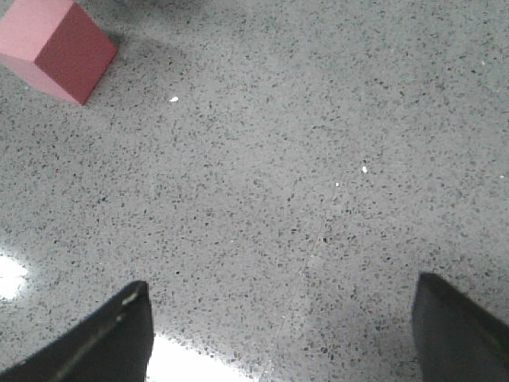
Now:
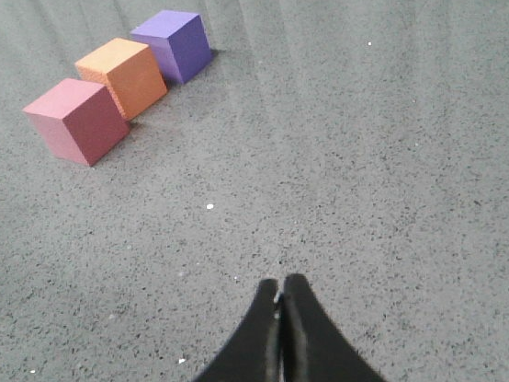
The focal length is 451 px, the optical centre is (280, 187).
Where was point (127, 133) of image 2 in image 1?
[114, 55]
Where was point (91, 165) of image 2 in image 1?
[82, 102]
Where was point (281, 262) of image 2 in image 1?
[325, 239]
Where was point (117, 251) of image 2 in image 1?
[138, 224]
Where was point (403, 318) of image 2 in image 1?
hidden
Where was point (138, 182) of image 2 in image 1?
[143, 128]
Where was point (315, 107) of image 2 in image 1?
[346, 3]
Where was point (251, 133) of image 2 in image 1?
[267, 49]
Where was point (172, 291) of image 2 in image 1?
[209, 275]
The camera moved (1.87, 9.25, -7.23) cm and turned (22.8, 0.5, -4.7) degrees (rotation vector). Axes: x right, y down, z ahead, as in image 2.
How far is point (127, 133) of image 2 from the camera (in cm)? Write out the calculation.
In image 1: (114, 55)
Lens distortion: small
Without the rotation = (114, 55) rotated by (-22.8, -0.5, 4.7) degrees = (120, 225)
Parallax in y = 225 - 133 = 92 px
Pixels from centre = 225 - 187 = 38 px
Depth = (focal length * move down - pixels from centre * move ahead) / parallax = (451 * 9.25 - 38 * (-7.23)) / 92 = (4171.75 - (-274.74)) / 92 = 4446.49 / 92 = 48.3 cm
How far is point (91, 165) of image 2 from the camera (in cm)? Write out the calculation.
In image 1: (82, 102)
Lens distortion: small
Without the rotation = (82, 102) rotated by (-22.8, -0.5, 4.7) degrees = (78, 267)
Parallax in y = 267 - 165 = 102 px
Pixels from centre = 267 - 187 = 80 px
Depth = (focal length * move down - pixels from centre * move ahead) / parallax = (451 * 9.25 - 80 * (-7.23)) / 102 = (4171.75 - (-578.4)) / 102 = 4750.15 / 102 = 46.6 cm
